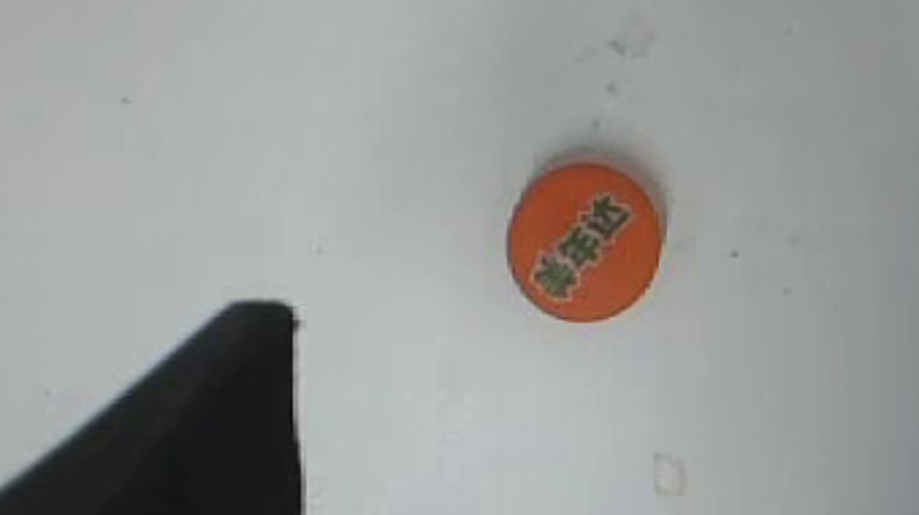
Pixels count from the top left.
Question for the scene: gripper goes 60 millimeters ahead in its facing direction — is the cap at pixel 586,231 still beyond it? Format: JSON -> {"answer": true}
